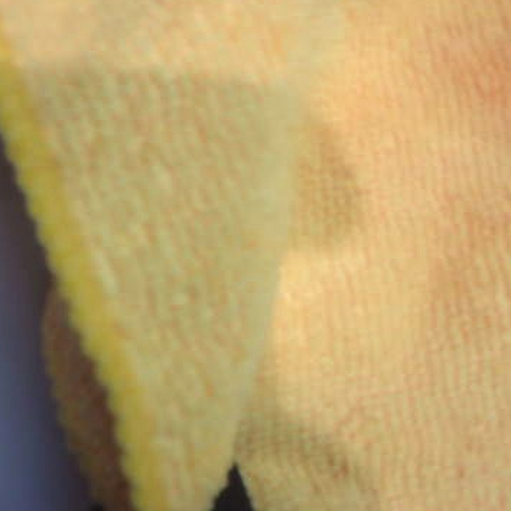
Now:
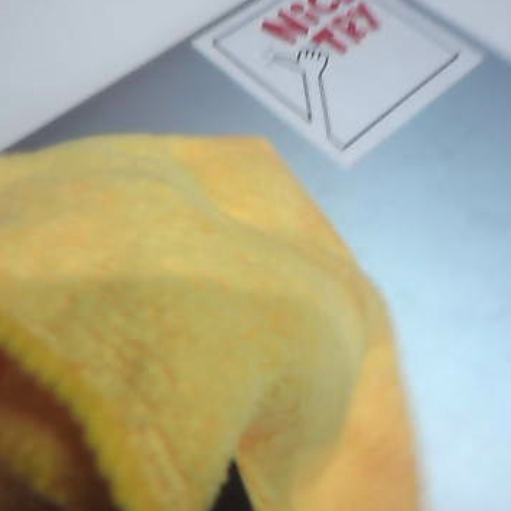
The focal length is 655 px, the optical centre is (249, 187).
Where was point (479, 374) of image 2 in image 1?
out of view
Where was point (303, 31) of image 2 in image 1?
out of view
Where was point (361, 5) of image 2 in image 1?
out of view
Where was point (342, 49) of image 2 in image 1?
out of view
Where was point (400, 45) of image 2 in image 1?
out of view
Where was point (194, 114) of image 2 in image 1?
out of view
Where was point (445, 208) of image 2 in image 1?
out of view
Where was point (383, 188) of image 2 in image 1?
out of view
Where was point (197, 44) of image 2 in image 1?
out of view
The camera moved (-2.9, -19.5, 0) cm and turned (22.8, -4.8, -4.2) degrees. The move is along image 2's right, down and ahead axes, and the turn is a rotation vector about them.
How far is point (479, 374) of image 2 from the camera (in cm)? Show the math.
In image 1: out of view, so can't triangulate
Estimated depth ~ 20.5 cm
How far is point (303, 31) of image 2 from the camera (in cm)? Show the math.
In image 1: out of view, so can't triangulate
Estimated depth ~ 28.7 cm
